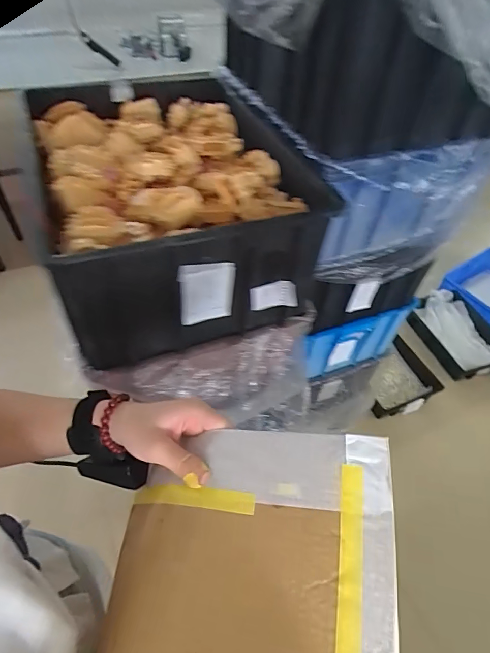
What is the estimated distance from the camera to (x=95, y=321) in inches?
21.39

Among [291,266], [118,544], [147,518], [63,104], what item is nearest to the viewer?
[147,518]

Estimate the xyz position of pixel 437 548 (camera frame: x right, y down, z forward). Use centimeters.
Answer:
(70.2, 80.9, 144.9)

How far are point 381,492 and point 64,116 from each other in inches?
28.88

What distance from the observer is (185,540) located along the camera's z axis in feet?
1.01

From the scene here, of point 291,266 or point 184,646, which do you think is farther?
point 291,266

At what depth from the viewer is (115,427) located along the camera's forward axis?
13.94 inches

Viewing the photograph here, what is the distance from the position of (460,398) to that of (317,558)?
1653 millimetres

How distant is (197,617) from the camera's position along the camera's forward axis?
282 millimetres

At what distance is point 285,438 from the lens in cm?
31.3

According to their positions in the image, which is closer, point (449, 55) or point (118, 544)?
point (449, 55)

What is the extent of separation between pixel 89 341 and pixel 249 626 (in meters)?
0.43

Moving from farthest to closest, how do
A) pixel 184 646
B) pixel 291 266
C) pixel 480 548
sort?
pixel 480 548 > pixel 291 266 > pixel 184 646

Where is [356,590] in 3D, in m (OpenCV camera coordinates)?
(0.071, 0.168, 0.253)

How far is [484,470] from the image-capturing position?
5.184 ft

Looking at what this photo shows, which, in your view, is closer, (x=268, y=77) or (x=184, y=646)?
(x=184, y=646)

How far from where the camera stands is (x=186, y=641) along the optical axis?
0.908 ft

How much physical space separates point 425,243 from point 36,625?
30.07 inches

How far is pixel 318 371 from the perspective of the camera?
1117 mm

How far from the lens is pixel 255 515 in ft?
0.96

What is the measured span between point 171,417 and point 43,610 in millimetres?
156

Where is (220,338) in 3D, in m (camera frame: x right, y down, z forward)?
(-0.041, 0.020, 0.654)

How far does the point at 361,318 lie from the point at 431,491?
0.94 meters
